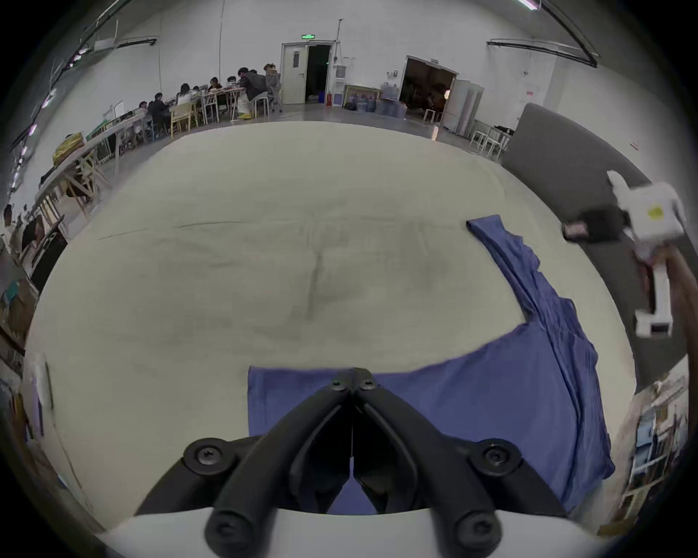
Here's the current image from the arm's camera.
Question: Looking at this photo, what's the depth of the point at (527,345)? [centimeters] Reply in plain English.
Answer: In this image, the depth of the point at (527,345) is roughly 22.0 centimeters.

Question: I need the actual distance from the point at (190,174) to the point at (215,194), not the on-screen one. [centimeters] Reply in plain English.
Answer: The point at (190,174) and the point at (215,194) sit about 20.3 centimeters from each other.

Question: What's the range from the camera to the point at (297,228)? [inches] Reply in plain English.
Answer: The range from the camera to the point at (297,228) is 12.0 inches.

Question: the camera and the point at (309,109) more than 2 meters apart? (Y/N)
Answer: Y

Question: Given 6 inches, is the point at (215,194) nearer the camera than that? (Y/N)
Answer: N

